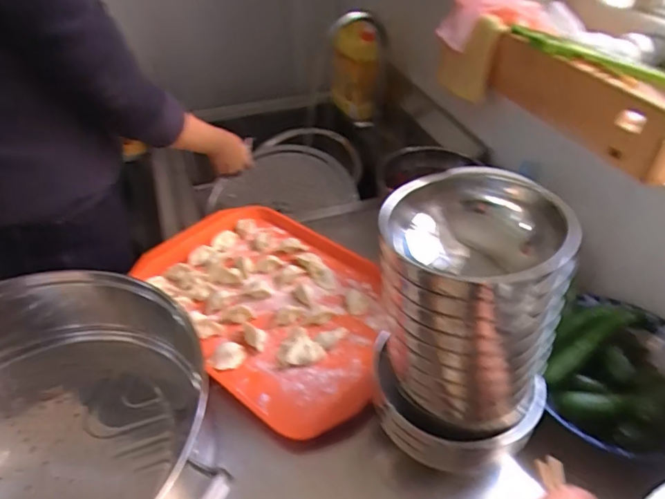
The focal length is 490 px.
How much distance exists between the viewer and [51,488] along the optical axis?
531mm

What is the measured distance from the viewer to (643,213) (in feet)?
1.973

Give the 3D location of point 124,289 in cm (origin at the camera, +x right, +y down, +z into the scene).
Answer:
(-26.7, 5.2, 62.3)

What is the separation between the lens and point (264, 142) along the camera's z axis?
4.254 ft

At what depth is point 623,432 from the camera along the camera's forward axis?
498mm

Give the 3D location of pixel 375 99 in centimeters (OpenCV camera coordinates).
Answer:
(10.9, -37.8, 122.1)

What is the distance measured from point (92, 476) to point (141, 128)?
0.464 metres

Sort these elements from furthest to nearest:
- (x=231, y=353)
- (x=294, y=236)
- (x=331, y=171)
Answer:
(x=331, y=171), (x=294, y=236), (x=231, y=353)

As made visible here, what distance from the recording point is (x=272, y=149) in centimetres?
125.1

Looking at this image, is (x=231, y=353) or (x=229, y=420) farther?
(x=231, y=353)

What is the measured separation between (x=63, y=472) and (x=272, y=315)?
1.007 feet

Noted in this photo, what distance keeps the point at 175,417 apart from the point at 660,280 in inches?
24.72

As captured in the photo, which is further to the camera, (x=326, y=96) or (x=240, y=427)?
(x=326, y=96)

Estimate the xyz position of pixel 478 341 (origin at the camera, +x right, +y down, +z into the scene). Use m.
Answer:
(0.114, 0.072, 0.380)

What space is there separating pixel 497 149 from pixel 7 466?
35.49 inches

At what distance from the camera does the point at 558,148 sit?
2.725ft

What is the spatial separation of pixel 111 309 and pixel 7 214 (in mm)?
214

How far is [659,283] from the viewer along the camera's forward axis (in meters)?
0.614

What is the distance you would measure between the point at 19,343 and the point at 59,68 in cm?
36.7

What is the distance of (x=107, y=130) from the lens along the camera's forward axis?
27.68 inches

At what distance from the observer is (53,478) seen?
1.770ft

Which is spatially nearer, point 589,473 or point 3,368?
point 589,473

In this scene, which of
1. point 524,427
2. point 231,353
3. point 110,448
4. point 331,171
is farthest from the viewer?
point 331,171
